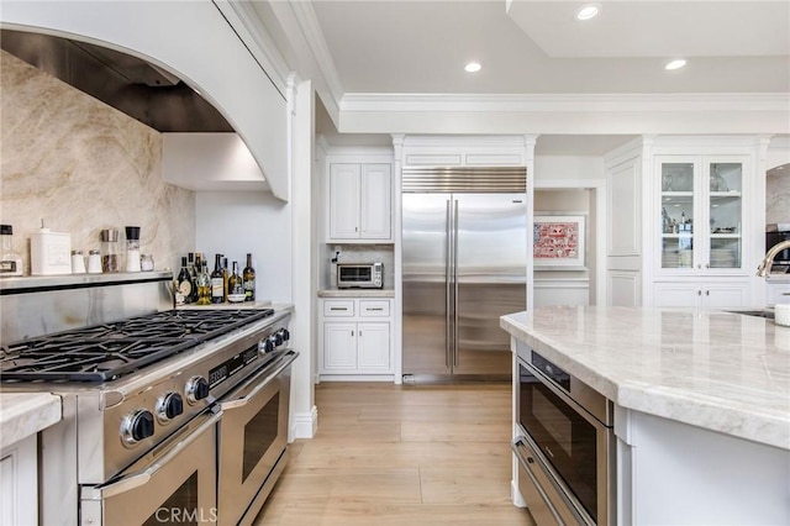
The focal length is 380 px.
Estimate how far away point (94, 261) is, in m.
1.59
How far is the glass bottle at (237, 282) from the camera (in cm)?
242.0
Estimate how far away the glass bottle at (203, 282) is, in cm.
231.4
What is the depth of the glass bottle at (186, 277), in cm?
222.1
